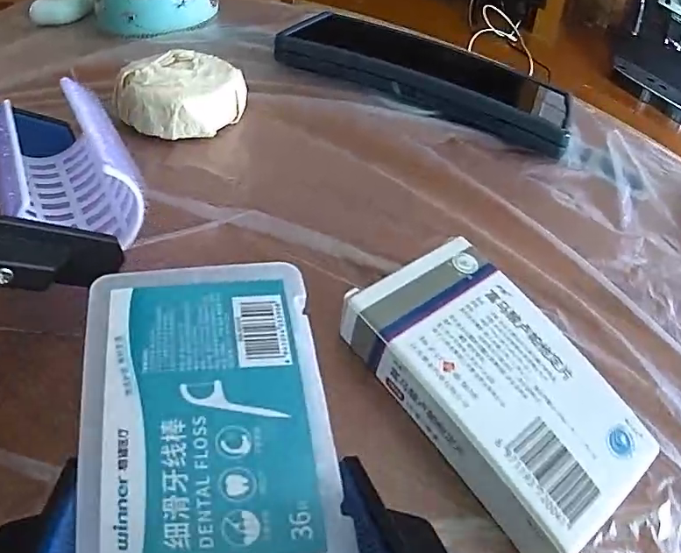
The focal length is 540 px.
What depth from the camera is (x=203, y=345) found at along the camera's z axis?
0.12 meters

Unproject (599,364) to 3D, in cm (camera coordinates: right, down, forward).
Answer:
(9.1, 2.7, 16.9)

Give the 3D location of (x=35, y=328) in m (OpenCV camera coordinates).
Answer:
(-0.096, 0.015, 0.150)

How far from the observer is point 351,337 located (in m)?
0.16

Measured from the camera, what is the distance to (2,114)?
149 mm

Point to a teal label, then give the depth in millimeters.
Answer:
(210, 419), 103 millimeters

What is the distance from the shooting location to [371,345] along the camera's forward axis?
15.0 cm

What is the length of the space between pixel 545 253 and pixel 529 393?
79 mm

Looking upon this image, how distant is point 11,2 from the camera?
1.66 metres

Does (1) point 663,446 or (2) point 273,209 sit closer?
(1) point 663,446

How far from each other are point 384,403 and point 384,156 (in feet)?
0.38

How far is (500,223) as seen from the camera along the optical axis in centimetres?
20.8

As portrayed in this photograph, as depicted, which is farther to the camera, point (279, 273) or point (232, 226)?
point (232, 226)

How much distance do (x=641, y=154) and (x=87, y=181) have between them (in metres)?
0.28

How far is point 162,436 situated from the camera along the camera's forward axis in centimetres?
9.9

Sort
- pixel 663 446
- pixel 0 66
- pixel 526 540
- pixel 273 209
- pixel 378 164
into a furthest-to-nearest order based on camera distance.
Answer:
pixel 0 66
pixel 378 164
pixel 273 209
pixel 663 446
pixel 526 540

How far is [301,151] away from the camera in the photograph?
223 mm

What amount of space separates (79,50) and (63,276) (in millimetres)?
221
